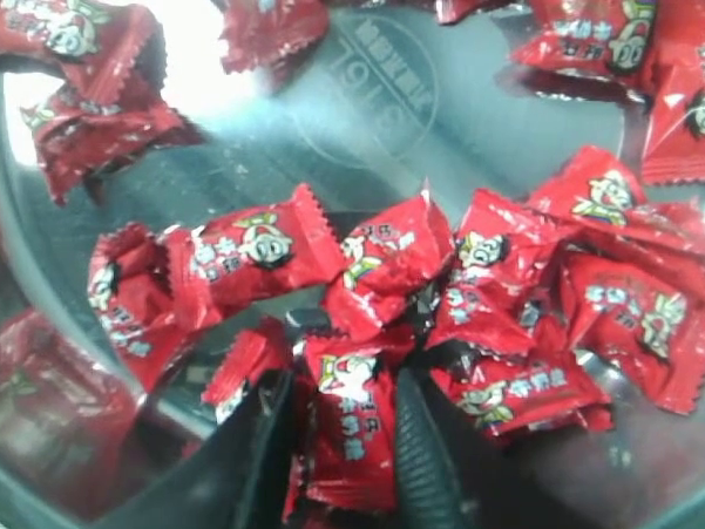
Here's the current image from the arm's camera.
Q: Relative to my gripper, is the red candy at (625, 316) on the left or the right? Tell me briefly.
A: Right for the red candy at (625, 316).
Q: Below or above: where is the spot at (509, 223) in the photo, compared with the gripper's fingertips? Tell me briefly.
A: In the photo, the spot at (509, 223) is above the gripper's fingertips.
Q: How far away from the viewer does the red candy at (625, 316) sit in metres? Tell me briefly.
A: Maybe 0.129 meters.
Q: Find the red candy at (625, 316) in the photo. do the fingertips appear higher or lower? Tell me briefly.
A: In the photo, the fingertips appear lower than the red candy at (625, 316).
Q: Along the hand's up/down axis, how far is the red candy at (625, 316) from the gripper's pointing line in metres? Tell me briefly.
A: Nudge it 0.015 meters up.
